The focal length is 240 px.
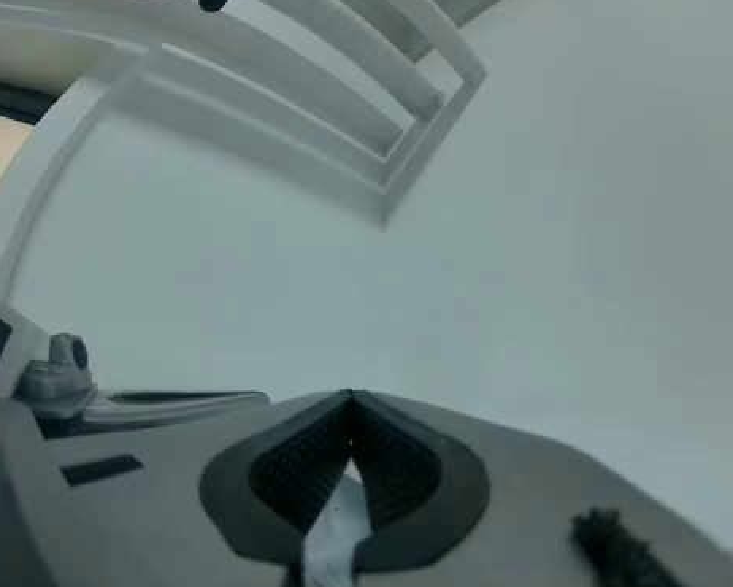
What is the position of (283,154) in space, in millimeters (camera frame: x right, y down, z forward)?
(-253, -422, 635)

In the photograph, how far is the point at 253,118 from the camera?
1.909 feet

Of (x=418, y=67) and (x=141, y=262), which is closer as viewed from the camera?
(x=141, y=262)

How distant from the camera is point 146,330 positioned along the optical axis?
1.181 feet

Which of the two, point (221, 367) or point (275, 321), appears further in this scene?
point (275, 321)

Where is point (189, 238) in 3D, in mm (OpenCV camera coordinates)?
(-387, -115, 440)

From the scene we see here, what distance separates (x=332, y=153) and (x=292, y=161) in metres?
0.185

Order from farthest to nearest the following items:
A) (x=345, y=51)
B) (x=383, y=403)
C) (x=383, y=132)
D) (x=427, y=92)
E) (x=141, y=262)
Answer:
1. (x=383, y=132)
2. (x=427, y=92)
3. (x=345, y=51)
4. (x=141, y=262)
5. (x=383, y=403)

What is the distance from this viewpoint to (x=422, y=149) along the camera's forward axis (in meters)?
0.769

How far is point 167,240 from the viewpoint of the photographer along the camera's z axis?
40.7cm

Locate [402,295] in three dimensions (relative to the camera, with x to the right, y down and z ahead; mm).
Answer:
(107, 8, 712)

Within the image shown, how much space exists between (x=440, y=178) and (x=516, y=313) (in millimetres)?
468

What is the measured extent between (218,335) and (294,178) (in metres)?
0.487

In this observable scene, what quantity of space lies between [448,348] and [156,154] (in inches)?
33.40

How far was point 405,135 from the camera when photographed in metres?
0.865

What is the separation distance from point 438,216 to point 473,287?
0.812 feet

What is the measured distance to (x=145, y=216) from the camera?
378mm

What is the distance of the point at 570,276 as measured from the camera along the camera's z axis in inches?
15.04

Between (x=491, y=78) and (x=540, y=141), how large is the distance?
36.0 cm

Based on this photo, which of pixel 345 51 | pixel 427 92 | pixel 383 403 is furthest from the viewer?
pixel 427 92

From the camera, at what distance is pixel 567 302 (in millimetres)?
381

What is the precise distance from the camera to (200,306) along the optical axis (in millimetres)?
437

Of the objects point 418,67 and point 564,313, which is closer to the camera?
point 564,313
